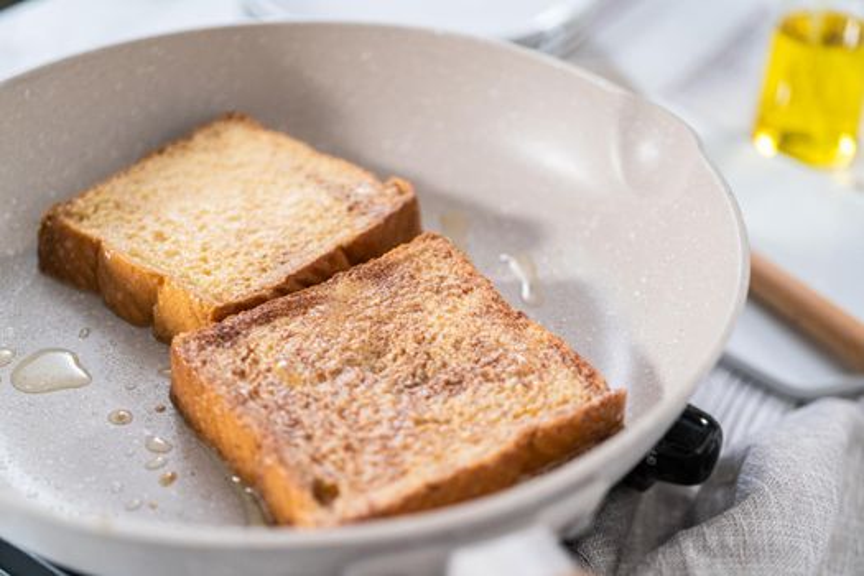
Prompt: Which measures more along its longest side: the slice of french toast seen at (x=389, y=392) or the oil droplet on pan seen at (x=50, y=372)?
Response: the slice of french toast

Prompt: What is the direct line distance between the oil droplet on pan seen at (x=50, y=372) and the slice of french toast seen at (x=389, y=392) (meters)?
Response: 0.111m

